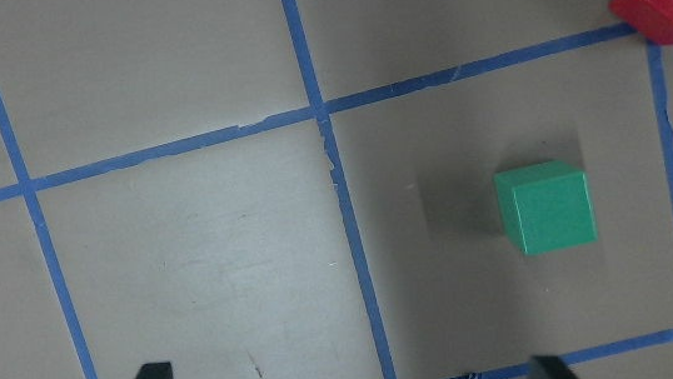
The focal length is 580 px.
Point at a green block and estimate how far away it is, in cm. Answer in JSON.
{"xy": [543, 198], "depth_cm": 38.5}
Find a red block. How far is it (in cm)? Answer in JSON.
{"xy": [657, 1], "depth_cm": 36.1}
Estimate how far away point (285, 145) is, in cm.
43.9
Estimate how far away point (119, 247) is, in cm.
46.1
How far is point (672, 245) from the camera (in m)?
0.43
